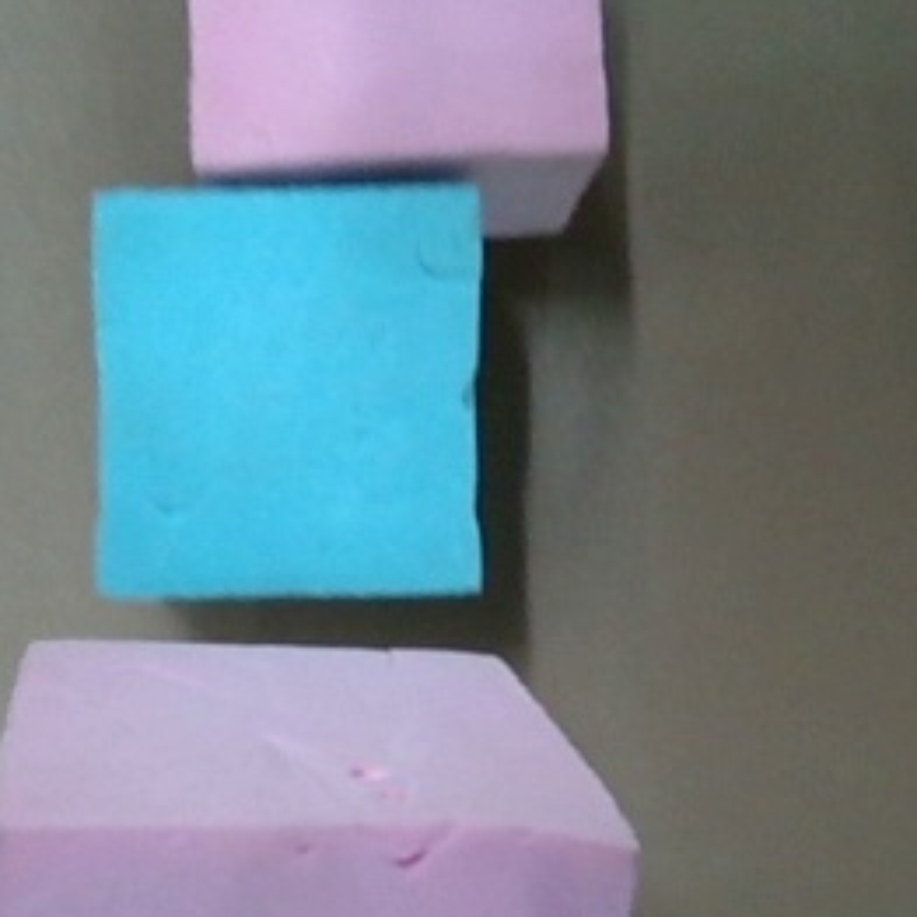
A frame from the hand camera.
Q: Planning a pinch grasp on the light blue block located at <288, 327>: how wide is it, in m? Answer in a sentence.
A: The light blue block located at <288, 327> has a width of 0.056 m.
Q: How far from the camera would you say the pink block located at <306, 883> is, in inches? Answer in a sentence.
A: The depth of the pink block located at <306, 883> is 5.1 in.
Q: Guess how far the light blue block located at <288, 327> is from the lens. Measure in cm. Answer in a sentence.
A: From where the picture was taken, the light blue block located at <288, 327> is about 20.5 cm away.
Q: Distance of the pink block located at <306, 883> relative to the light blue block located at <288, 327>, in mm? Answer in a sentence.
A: The actual distance between the light blue block located at <288, 327> and the pink block located at <306, 883> is close to 100 mm.
